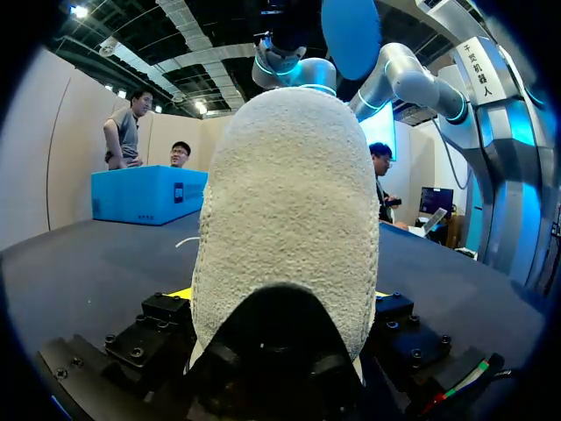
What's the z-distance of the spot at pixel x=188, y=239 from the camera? It's roughly 29.6 centimeters from the lens.
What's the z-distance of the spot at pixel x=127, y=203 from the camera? I'd say 35.3 centimeters.
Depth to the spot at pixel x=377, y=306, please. The depth is 6.6 centimeters.
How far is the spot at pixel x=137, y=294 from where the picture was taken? The depth is 12.2 centimeters.
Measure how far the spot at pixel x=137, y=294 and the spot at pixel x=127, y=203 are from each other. 35.6 centimeters
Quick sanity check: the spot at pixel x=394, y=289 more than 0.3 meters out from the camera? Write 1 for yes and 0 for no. 0
